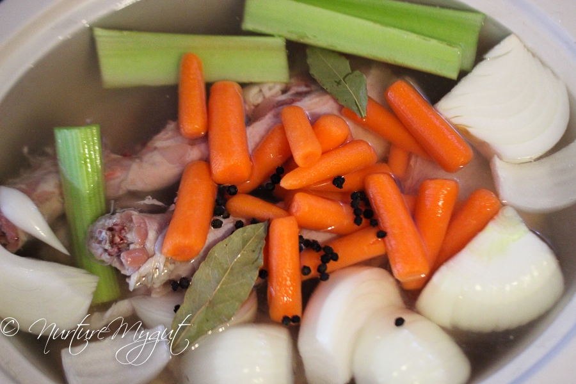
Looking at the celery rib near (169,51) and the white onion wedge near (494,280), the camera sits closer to the white onion wedge.
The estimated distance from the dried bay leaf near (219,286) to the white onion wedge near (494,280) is 128 mm.
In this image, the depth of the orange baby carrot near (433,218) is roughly 257 mm.
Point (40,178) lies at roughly 259 mm from the camera.
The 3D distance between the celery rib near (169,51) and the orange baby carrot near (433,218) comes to 174 mm.
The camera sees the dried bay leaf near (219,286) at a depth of 235 mm.
